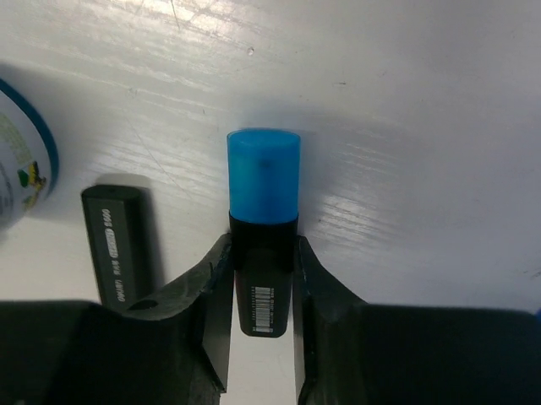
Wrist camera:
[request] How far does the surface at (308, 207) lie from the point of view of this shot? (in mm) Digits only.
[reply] 140
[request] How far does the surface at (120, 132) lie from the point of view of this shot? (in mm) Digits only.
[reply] 125
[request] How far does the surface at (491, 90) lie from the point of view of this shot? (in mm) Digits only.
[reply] 115
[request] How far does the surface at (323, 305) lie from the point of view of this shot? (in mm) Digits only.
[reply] 73
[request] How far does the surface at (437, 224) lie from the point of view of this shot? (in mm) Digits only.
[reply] 144
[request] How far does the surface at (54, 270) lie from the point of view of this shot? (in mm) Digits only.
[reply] 161
